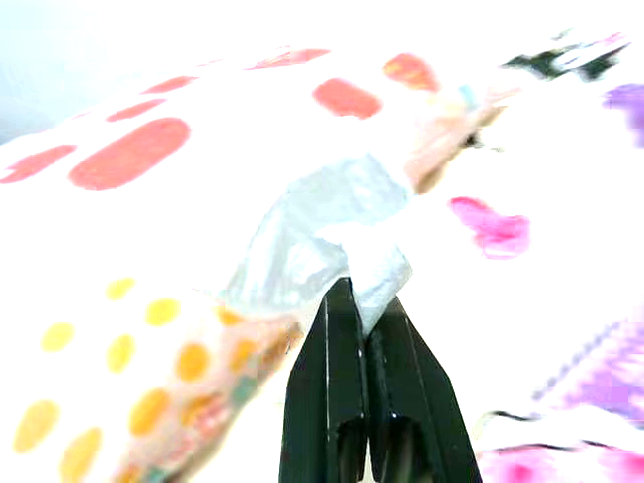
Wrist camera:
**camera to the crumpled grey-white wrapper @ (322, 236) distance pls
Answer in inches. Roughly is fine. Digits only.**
4

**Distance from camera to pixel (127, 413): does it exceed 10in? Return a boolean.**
False

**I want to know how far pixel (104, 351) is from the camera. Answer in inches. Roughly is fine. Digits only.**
6

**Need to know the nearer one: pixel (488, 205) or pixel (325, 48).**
pixel (488, 205)

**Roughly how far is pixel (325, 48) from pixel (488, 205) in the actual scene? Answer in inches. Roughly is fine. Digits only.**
8

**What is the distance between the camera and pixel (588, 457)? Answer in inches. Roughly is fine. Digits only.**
7

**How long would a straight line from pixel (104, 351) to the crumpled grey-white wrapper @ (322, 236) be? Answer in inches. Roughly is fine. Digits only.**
4

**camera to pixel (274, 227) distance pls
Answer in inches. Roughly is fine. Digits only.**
5

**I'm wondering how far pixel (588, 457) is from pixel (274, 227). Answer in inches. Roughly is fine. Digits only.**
6

